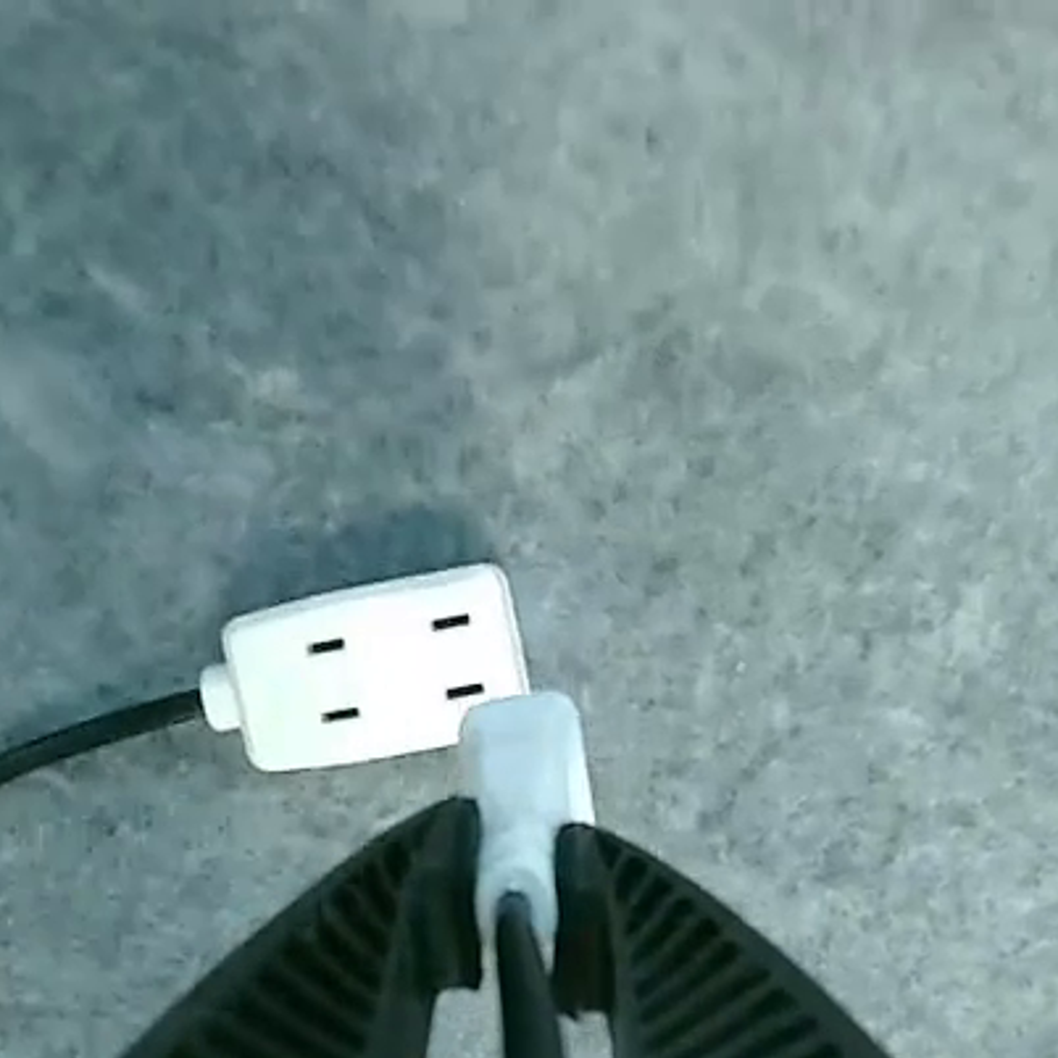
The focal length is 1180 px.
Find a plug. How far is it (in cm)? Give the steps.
Pixel: (367, 672)
Edges: (203, 704), (518, 645)
Span in the image = √((518 − 203)² + (704 − 645)²) = 320 px
Real span ≈ 5.8 cm
Depth = focal length × real span ÷ span in the image = 1180 × 5.8 ÷ 320 = 21.4 cm
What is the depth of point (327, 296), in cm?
21.4
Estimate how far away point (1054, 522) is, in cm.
21.5
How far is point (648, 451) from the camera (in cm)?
21.4
